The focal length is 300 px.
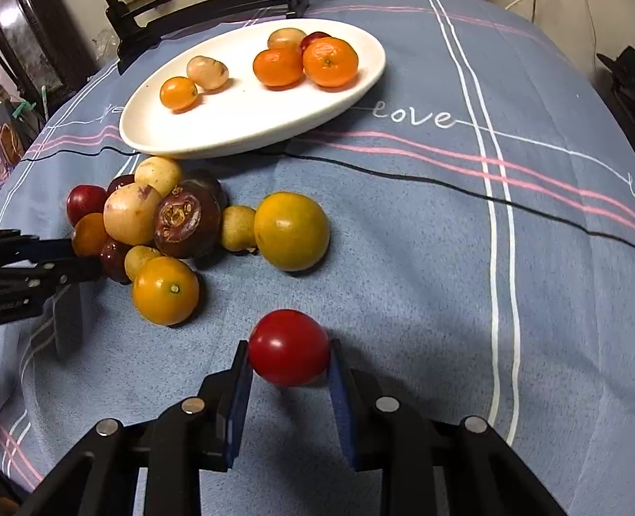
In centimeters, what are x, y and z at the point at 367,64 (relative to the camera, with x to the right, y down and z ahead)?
(4.7, -17.0, 21.8)

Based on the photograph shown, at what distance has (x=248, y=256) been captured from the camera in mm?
169

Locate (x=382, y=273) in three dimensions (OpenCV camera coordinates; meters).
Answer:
(0.034, 0.008, 0.152)

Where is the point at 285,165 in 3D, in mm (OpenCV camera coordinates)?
(-21, -63, 195)

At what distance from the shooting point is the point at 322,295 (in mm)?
152

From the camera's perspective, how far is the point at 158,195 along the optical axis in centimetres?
16.2

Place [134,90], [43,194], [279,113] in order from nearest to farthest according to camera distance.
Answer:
[279,113]
[43,194]
[134,90]

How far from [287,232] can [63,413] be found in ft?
0.659

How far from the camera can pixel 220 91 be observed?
254mm

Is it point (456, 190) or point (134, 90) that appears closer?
point (456, 190)

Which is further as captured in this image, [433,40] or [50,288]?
[433,40]

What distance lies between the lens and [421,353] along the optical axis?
0.131m

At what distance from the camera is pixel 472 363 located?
0.123m

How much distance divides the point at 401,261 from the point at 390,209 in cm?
3.3

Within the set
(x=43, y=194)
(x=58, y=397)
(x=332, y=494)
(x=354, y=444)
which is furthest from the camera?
(x=43, y=194)

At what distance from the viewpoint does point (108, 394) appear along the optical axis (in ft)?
0.444

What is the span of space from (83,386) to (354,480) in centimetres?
17.7

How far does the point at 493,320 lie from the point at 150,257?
196 millimetres

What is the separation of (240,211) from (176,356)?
89 mm

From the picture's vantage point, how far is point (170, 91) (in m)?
0.224

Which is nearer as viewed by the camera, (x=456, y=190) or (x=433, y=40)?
(x=456, y=190)

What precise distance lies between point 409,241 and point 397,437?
0.378 ft

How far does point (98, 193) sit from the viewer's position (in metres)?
0.190
